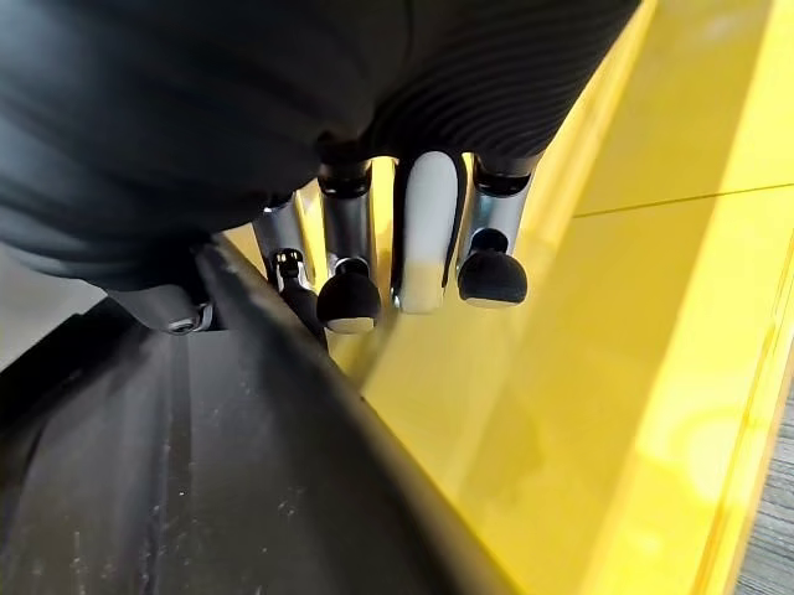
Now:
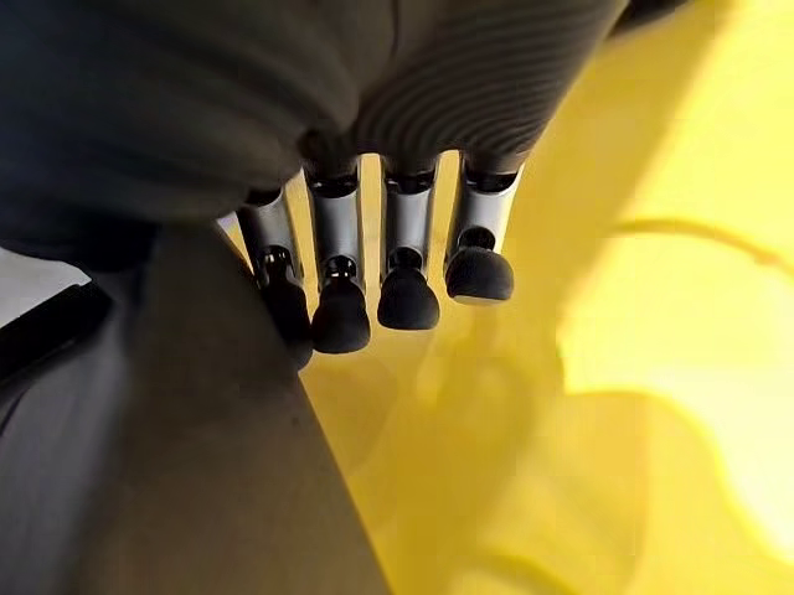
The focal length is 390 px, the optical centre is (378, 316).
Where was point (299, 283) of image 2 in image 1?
on the gripper
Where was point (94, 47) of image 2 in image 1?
on the gripper
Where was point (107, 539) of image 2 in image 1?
on the gripper
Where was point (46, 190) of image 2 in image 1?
on the gripper
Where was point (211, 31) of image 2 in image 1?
on the gripper
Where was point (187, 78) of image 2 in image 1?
on the gripper
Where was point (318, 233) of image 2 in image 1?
on the gripper
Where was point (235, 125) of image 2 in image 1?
on the gripper
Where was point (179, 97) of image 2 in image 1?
on the gripper
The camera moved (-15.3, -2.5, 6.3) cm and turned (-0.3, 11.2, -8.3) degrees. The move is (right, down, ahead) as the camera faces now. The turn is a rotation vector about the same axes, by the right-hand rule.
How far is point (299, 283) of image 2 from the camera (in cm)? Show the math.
In image 1: it moves with the camera, so can't triangulate
Estimated depth ≈ 11.5 cm
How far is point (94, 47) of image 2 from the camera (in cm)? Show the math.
In image 1: it moves with the camera, so can't triangulate
Estimated depth ≈ 4.3 cm
